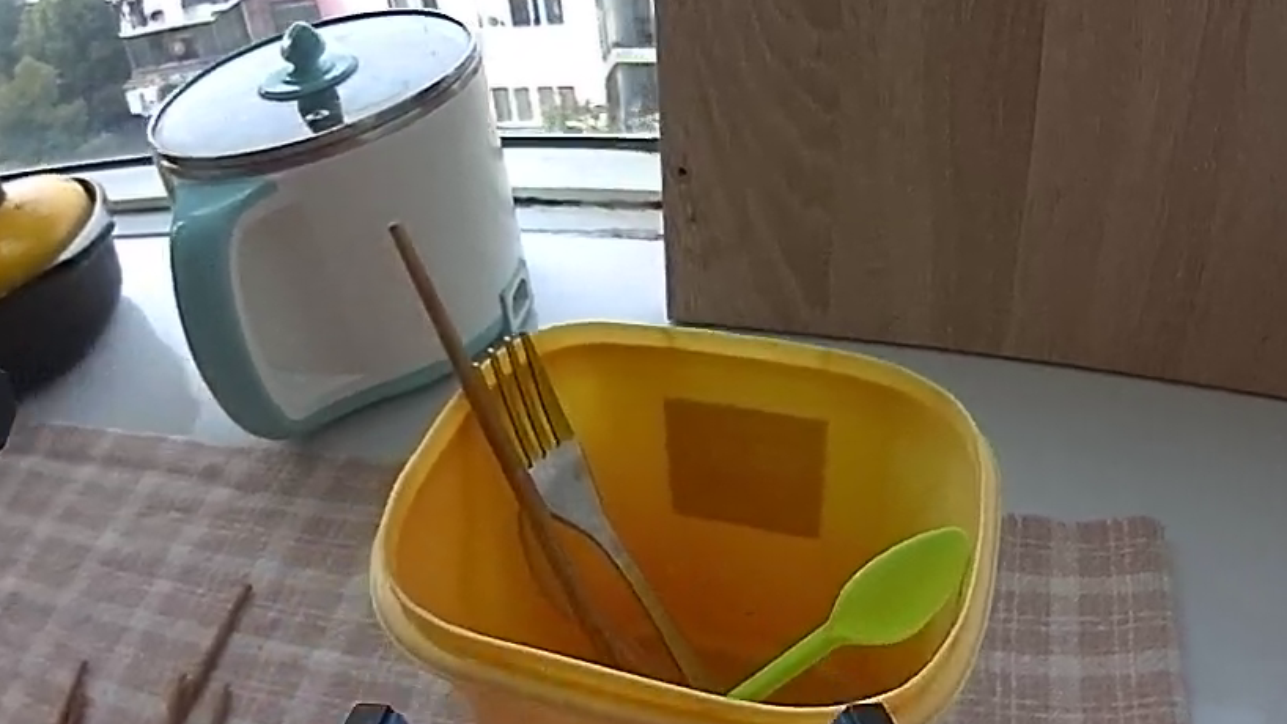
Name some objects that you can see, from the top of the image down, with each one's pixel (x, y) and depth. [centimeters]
white electric pot: [288, 164], 37.0 cm
fork: [557, 466], 28.3 cm
green spoon: [899, 592], 22.1 cm

